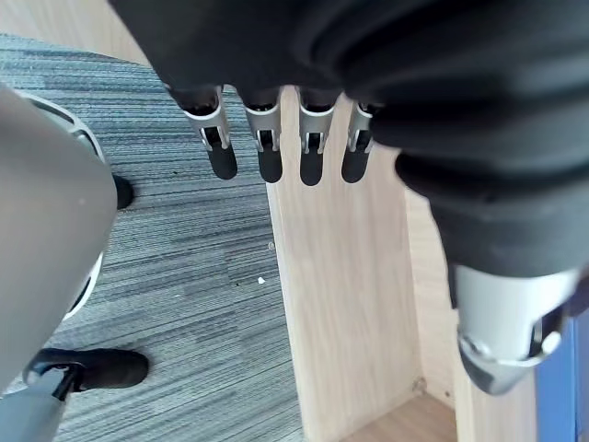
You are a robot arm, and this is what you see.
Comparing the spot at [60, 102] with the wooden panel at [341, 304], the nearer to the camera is the spot at [60, 102].
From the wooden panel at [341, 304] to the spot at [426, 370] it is 344 mm.
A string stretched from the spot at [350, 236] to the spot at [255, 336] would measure 324 mm.
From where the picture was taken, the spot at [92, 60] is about 498 mm away.
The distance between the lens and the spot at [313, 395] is 660 mm.
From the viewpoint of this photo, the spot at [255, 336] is 649 mm away.
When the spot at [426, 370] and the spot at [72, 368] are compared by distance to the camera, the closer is the spot at [72, 368].
